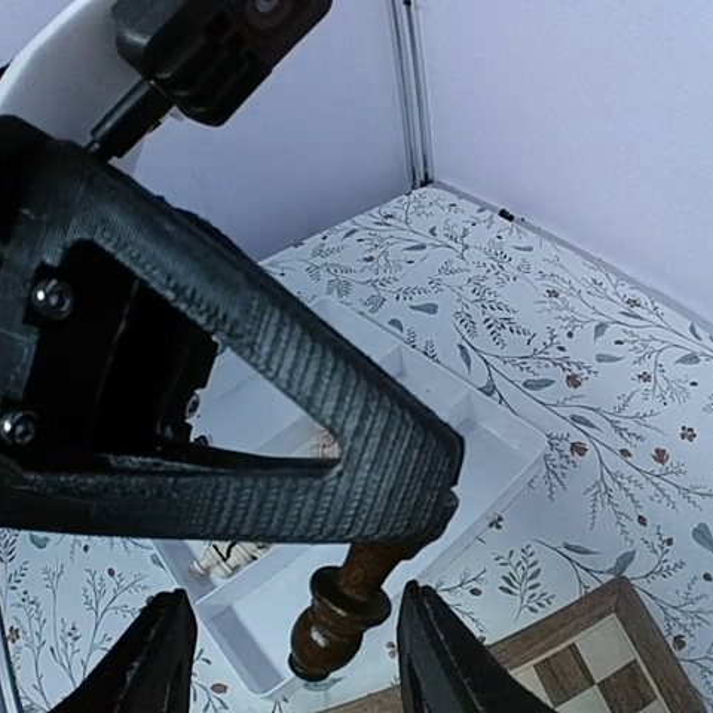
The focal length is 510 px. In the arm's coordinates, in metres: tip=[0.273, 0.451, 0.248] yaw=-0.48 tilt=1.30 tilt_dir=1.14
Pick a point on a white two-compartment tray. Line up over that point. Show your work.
White two-compartment tray: pixel (248, 609)
Spot straight below the gripper: (292, 612)
Error right in the image ≈ -0.077 m
Error up in the image ≈ 0.090 m
Image right, in the arm's axes = (cos(yaw), sin(yaw)) = (cos(-0.48), sin(-0.48)) = (0.887, -0.462)
Image up, in the arm's axes = (-sin(yaw), cos(yaw)) = (0.462, 0.887)
Move = error right × image right + error up × image up = -0.077 × (0.887, -0.462) + 0.090 × (0.462, 0.887) = (-0.027, 0.115) m
Target = tip + move = (0.273, 0.451) + (-0.027, 0.115) = (0.246, 0.566) m
Distance to move = √((-0.027)² + 0.115²) = 0.118 m
Already lined up (within 0.02 m)? 0.118 ≥ 0.02, so no
